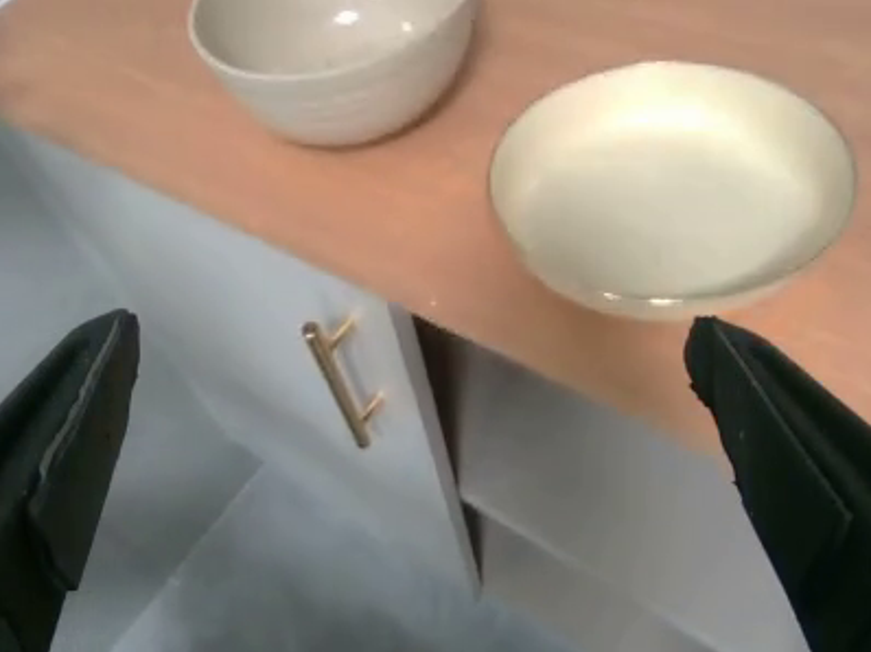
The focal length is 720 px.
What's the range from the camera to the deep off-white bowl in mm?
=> 396 millimeters
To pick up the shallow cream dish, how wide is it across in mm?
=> 134 millimeters
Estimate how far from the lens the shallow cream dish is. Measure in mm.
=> 301 millimeters
